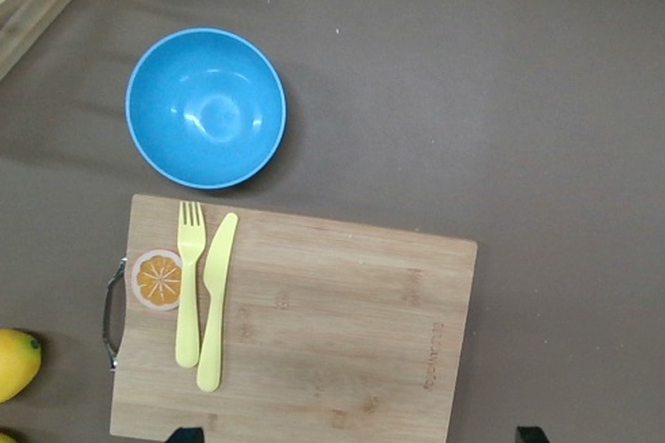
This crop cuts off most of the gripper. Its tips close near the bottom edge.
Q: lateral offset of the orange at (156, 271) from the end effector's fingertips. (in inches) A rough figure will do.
Probably 8 inches left.
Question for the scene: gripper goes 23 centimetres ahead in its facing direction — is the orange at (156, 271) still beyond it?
yes
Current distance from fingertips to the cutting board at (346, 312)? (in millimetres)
About 348 millimetres from the cutting board at (346, 312).
